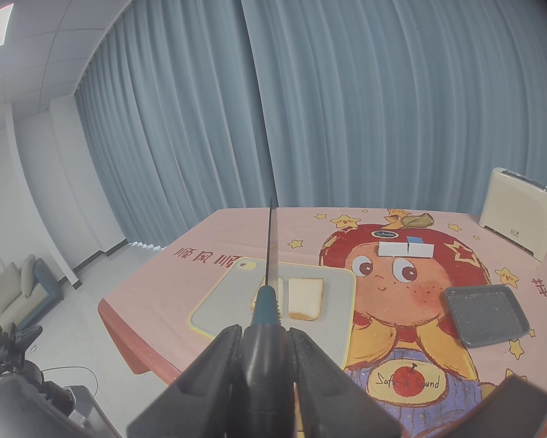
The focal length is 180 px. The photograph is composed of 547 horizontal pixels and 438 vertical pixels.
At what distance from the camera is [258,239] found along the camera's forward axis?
482mm

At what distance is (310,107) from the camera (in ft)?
2.940

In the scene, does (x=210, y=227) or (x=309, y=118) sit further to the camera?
(x=309, y=118)

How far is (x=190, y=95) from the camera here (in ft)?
3.660

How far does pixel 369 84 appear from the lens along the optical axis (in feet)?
2.386

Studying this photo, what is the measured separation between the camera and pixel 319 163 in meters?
1.019

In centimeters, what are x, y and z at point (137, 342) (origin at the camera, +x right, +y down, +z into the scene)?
(-23.6, 20.9, 22.0)

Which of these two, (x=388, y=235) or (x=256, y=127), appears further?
(x=256, y=127)

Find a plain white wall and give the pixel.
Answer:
(36, 179)

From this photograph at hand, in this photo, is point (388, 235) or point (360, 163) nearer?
point (388, 235)

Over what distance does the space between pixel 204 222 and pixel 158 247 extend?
210.6cm

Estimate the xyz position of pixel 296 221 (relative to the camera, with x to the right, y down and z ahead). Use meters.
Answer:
(0.070, 0.006, 0.544)

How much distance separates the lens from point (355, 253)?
360 millimetres

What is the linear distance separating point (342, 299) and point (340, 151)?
2.889 feet

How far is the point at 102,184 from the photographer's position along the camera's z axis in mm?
2161

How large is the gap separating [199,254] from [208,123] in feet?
3.490

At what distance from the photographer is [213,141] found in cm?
121.4

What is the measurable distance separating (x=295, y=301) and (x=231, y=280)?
14.3cm

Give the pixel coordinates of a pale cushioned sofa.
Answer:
(16,292)
